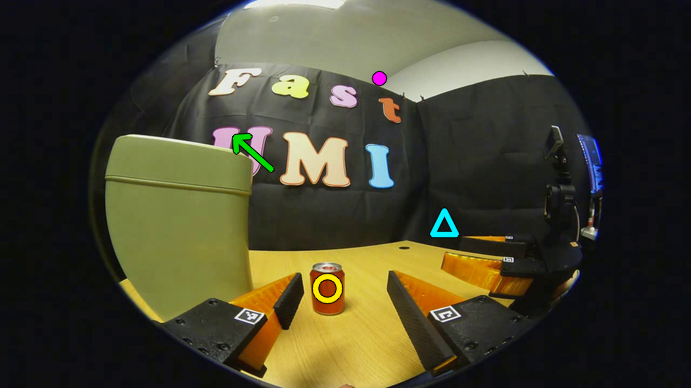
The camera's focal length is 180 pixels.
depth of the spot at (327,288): 0.251 meters
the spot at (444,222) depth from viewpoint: 0.863 meters
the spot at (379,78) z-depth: 1.886 meters
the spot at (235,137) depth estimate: 0.629 meters
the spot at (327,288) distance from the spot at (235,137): 0.772 meters
